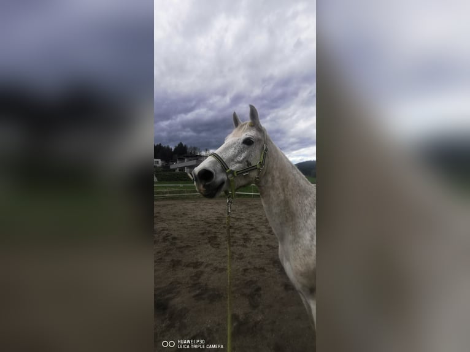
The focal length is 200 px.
(1) Can you estimate how wide the gray horse actually is?
Solution: Just about 2 feet.
